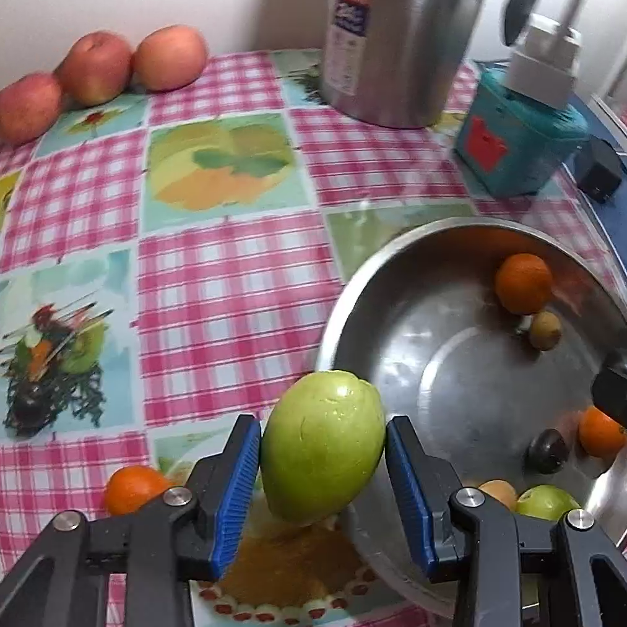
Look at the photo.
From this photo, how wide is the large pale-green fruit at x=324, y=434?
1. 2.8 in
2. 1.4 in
2.
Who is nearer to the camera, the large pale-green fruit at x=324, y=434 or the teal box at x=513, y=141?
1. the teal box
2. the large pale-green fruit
2.
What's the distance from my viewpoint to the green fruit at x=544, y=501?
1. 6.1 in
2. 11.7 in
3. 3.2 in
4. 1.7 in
1.
